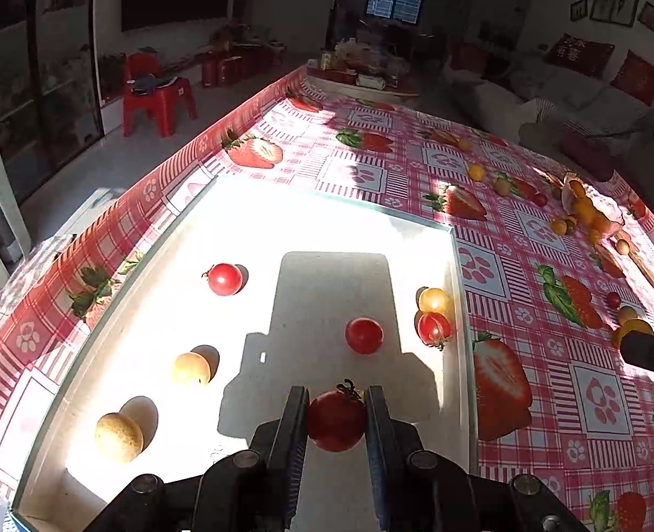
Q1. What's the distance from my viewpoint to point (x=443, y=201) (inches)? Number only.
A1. 15

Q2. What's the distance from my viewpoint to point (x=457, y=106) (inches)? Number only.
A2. 113

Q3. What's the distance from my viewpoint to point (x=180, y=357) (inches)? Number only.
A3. 6

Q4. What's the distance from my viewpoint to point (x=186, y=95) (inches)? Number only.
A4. 72

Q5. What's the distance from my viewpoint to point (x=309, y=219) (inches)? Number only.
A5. 11

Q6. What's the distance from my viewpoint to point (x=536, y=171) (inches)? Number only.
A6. 22

